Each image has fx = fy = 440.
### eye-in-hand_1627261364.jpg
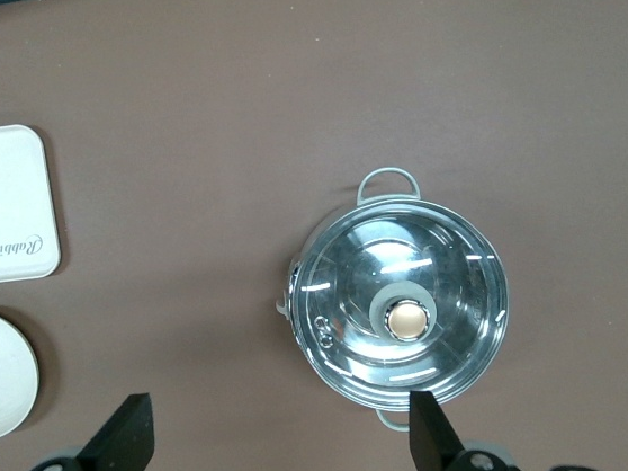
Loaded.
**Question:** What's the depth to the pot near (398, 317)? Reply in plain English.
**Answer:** Judging by eye, the pot near (398, 317) is 434 mm from the camera.

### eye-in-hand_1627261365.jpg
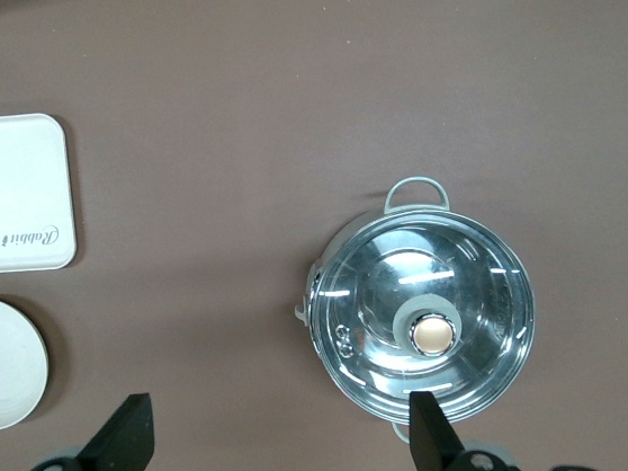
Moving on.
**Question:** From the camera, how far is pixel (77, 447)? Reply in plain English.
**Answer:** The camera is separated from pixel (77, 447) by 647 mm.

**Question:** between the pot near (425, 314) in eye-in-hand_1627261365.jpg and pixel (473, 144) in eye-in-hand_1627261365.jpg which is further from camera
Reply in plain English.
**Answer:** Of the pot near (425, 314) in eye-in-hand_1627261365.jpg and pixel (473, 144) in eye-in-hand_1627261365.jpg, the one sitting further away is pixel (473, 144) in eye-in-hand_1627261365.jpg.

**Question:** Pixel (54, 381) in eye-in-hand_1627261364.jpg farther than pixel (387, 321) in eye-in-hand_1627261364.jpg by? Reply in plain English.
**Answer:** The additional distance from the camera to pixel (54, 381) in eye-in-hand_1627261364.jpg, beyond pixel (387, 321) in eye-in-hand_1627261364.jpg, is 210 mm.

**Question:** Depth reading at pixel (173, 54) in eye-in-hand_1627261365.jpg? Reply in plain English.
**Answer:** In camera coordinates, pixel (173, 54) in eye-in-hand_1627261365.jpg has a depth of 597 mm.

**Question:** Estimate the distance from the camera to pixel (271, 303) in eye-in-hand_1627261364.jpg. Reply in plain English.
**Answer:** The z-distance from the camera to pixel (271, 303) in eye-in-hand_1627261364.jpg is 625 mm.

